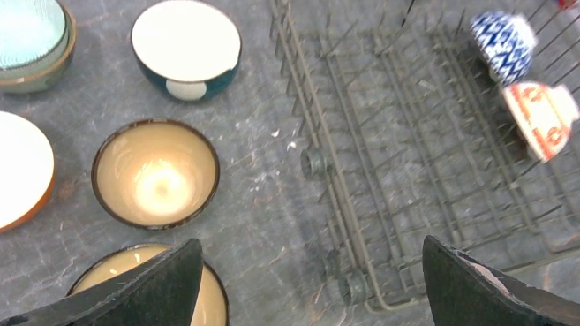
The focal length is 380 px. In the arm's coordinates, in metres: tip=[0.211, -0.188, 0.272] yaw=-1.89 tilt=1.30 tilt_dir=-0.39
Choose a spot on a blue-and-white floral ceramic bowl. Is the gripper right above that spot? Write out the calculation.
Blue-and-white floral ceramic bowl: at (186, 41)
Spot straight below the gripper: (253, 318)
Error right in the image ≈ -0.094 m
Error up in the image ≈ 0.278 m
Image right, in the arm's axes = (cos(yaw), sin(yaw)) = (cos(-1.89), sin(-1.89)) = (-0.314, -0.949)
Image up, in the arm's axes = (-sin(yaw), cos(yaw)) = (0.949, -0.314)
Move = error right × image right + error up × image up = -0.094 × (-0.314, -0.949) + 0.278 × (0.949, -0.314) = (0.293, 0.002) m
Goal = tip + move = (0.211, -0.188) + (0.293, 0.002) = (0.504, -0.186) m
Length of the move = √(0.293² + 0.002²) = 0.293 m
Lined up (within 0.02 m)? 0.293 ≥ 0.02, so no
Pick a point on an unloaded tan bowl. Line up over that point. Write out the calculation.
Unloaded tan bowl: at (154, 169)
Spot straight below the gripper: (253, 318)
Error right in the image ≈ -0.113 m
Error up in the image ≈ 0.146 m
Image right, in the arm's axes = (cos(yaw), sin(yaw)) = (cos(-1.89), sin(-1.89)) = (-0.314, -0.949)
Image up, in the arm's axes = (-sin(yaw), cos(yaw)) = (0.949, -0.314)
Move = error right × image right + error up × image up = -0.113 × (-0.314, -0.949) + 0.146 × (0.949, -0.314) = (0.174, 0.061) m
Goal = tip + move = (0.211, -0.188) + (0.174, 0.061) = (0.385, -0.127) m
Length of the move = √(0.174² + 0.061²) = 0.184 m
Lined up before the move (within 0.02 m)? 0.184 ≥ 0.02, so no
